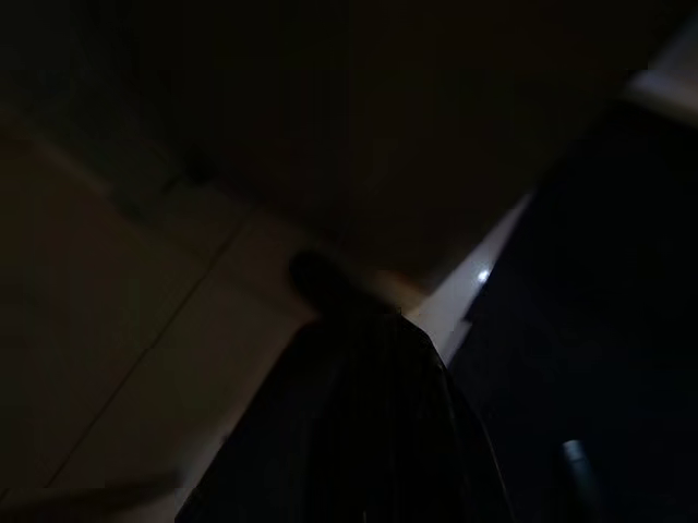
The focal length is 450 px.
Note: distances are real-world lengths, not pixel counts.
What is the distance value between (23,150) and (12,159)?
0.02 m

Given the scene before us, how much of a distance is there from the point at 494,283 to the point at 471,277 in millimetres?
37

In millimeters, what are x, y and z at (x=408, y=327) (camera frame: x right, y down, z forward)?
(12, 15, 98)

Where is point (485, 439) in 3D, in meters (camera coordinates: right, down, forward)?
(0.022, 0.030, 0.074)

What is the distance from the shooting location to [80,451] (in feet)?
2.03

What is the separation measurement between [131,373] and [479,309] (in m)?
0.53

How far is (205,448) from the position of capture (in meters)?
0.62

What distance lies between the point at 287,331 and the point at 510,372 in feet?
1.12

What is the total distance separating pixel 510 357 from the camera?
0.68 metres

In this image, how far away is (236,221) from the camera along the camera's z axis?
73.7cm

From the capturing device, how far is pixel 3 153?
2.600ft

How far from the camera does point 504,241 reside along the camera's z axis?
2.413ft

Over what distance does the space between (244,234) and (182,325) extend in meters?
0.17

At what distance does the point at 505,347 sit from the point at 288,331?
33.1cm

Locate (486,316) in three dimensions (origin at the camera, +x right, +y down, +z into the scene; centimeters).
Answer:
(20.8, 8.6, 69.3)

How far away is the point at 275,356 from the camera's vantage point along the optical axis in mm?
662

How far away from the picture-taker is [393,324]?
0.10 m

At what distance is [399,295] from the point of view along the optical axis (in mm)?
698
